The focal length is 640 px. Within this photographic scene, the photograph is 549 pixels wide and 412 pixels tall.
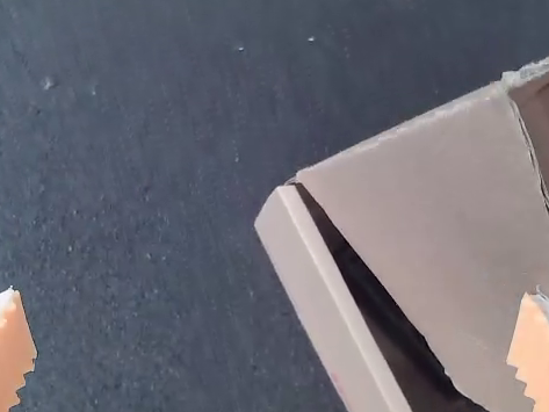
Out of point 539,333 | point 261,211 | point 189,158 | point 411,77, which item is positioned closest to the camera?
point 539,333

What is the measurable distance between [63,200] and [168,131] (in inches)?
2.29

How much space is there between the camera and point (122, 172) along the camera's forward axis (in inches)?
11.17

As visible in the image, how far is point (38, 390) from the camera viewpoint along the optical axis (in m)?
0.260

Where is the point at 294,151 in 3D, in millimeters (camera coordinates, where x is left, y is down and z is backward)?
(-9, -25, -297)

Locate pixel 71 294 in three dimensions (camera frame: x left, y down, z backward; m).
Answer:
(0.090, 0.039, -0.271)

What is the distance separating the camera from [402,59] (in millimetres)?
314

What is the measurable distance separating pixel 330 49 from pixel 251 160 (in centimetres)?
7.0

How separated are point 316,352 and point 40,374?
0.414 feet

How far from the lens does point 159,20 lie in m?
0.300

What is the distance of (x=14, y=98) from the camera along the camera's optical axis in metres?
0.282

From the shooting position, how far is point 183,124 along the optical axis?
0.292m

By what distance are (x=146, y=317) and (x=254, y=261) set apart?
0.054 metres

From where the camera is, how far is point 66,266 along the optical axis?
27.3 centimetres

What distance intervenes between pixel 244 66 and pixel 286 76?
21 millimetres

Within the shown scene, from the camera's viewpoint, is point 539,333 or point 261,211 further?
point 261,211

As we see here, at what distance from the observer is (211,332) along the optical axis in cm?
27.7

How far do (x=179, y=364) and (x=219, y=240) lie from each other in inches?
2.30

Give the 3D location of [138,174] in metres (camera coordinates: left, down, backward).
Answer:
(0.061, -0.014, -0.285)

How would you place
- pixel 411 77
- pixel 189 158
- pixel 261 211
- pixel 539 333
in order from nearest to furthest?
pixel 539 333, pixel 261 211, pixel 189 158, pixel 411 77

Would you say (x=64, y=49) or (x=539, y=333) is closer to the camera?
(x=539, y=333)

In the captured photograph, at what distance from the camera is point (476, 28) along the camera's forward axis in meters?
0.325

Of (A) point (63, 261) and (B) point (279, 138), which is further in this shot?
(B) point (279, 138)
